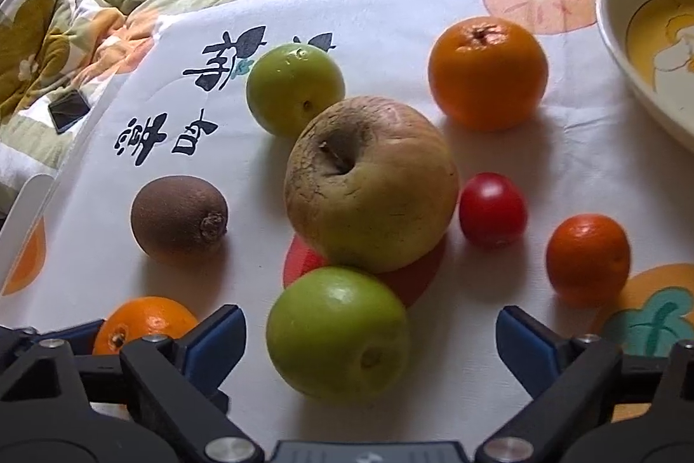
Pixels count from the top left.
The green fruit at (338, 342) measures 2.0 inches across.
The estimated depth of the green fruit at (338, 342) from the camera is 6.1 inches.
